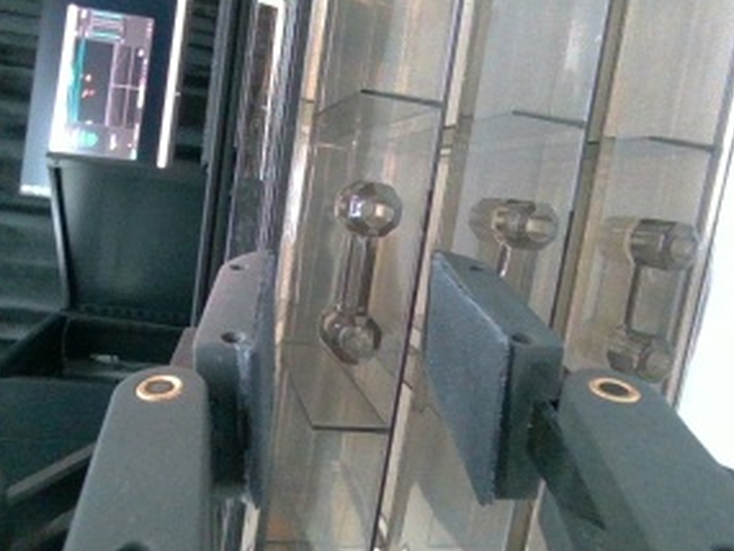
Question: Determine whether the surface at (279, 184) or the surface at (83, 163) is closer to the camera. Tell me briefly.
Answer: Closer: the surface at (279, 184)

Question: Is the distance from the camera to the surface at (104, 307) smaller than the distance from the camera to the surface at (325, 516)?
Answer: no

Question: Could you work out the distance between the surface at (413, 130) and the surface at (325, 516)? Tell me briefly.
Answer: That's roughly 2.9 inches.

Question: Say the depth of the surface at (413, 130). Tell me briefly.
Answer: The camera is 4.1 inches from the surface at (413, 130).

